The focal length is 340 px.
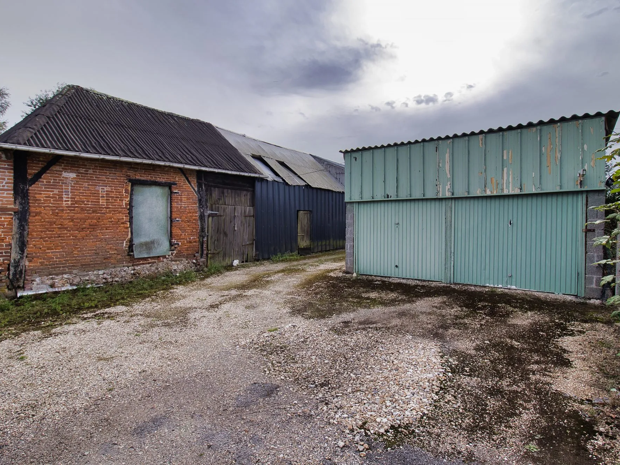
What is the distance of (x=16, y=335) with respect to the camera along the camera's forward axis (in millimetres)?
4977

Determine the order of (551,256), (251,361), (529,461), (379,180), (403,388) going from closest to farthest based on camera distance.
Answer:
(529,461) < (403,388) < (251,361) < (551,256) < (379,180)

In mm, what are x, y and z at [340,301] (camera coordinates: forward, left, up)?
(6731, -590, -1359)

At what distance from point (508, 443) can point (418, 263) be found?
6.08m

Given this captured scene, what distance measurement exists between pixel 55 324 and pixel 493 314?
23.7 feet

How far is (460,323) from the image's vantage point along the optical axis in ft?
17.2

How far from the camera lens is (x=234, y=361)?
3.96 m

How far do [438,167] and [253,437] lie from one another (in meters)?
7.13

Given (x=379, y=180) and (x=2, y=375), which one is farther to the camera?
(x=379, y=180)

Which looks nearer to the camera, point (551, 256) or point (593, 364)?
point (593, 364)

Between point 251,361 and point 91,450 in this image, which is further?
point 251,361

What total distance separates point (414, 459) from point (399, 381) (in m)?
1.06

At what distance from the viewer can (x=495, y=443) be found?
2.50 m

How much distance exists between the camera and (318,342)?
4477mm

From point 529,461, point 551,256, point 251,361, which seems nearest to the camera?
point 529,461

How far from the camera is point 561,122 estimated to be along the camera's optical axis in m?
6.66

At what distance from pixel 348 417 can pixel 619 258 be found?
5.14 m

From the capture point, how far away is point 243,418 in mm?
2832

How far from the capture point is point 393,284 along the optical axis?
27.3ft

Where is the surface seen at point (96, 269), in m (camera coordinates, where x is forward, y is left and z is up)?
(8.10, 5.11, -0.89)

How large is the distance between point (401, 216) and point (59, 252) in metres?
8.01

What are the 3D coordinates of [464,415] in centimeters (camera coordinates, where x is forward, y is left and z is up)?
(286, -129, -153)

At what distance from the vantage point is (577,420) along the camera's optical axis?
2.77 m
